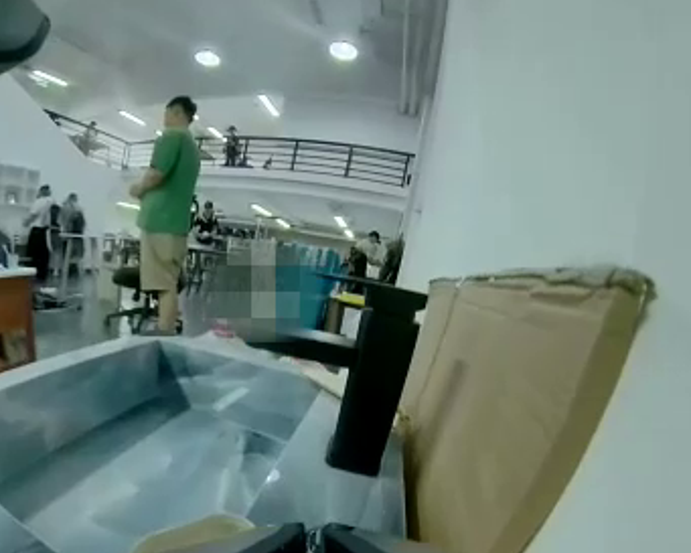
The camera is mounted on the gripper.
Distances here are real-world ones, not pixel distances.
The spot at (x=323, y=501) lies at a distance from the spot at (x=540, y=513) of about 16.4 cm.
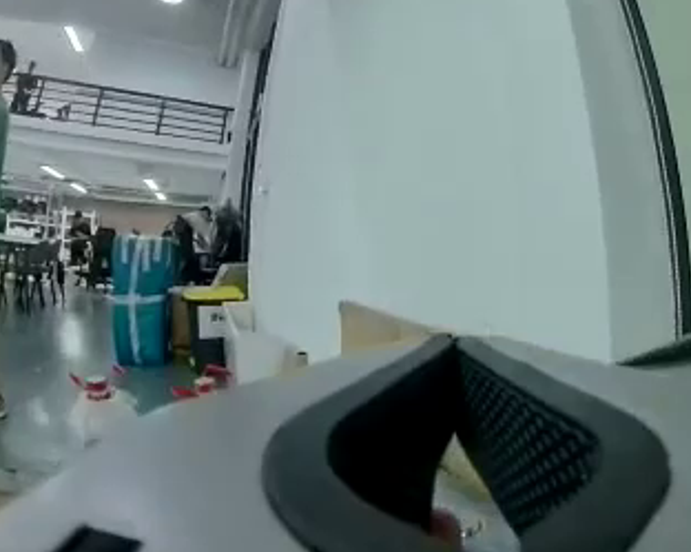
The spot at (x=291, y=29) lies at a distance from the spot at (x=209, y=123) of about 486.8 cm.
